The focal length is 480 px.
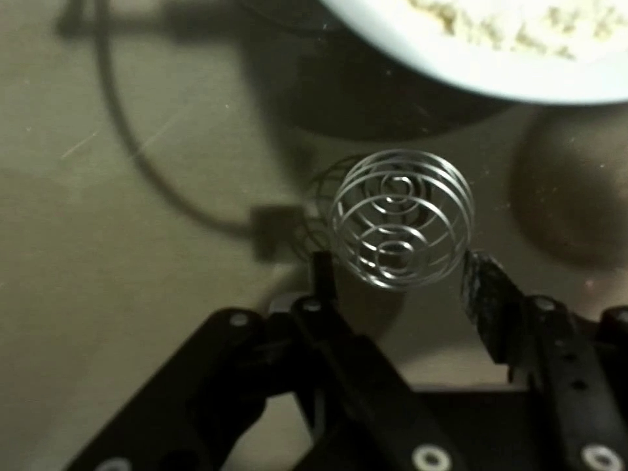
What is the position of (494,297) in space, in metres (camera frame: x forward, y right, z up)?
(0.143, 0.054, -0.019)

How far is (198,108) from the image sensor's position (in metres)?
0.192

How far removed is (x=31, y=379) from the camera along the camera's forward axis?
295 millimetres

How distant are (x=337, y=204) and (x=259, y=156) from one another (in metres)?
0.038

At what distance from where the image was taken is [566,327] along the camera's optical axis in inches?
4.47

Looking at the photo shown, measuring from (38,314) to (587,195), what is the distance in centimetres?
27.7

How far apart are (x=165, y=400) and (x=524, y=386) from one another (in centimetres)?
7.8

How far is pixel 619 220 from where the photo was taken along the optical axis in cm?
20.0

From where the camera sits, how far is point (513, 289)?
0.450ft

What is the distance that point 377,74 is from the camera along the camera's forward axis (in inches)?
7.02

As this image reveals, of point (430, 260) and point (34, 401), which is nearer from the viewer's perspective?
point (430, 260)

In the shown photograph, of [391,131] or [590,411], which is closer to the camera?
[590,411]

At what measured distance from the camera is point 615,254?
208 mm

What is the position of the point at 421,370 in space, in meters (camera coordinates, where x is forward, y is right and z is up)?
(0.259, 0.058, -0.073)

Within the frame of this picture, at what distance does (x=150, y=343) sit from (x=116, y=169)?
10.6 centimetres

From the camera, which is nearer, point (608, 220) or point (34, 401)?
point (608, 220)

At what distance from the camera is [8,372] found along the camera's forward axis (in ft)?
0.961

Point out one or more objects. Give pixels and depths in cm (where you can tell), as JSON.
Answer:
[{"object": "tabletop", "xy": [57, 313], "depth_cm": 26.2}, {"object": "wire ball", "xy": [396, 229]}, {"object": "white bowl", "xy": [522, 78], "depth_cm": 11.4}]
